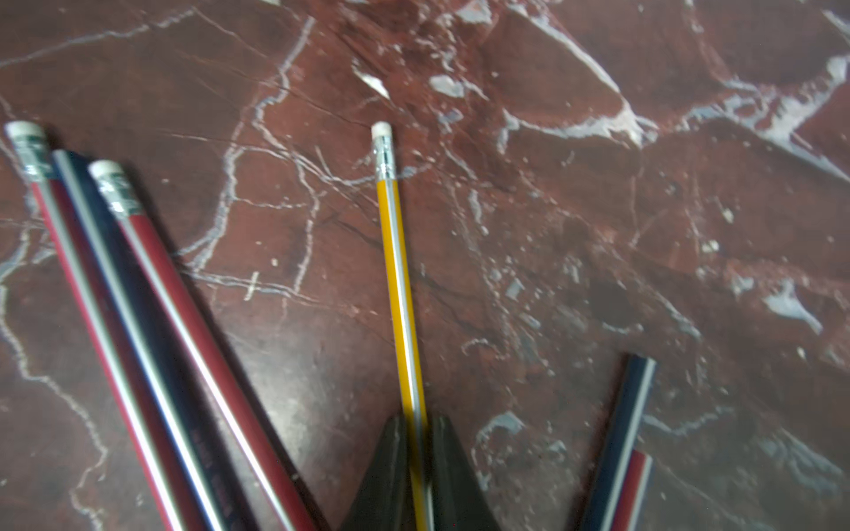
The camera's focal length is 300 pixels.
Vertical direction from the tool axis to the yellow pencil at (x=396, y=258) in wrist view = Up.
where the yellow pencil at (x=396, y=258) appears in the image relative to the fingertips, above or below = Above.
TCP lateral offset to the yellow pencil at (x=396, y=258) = 8 mm to the left.
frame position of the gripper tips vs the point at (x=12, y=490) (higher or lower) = Higher.
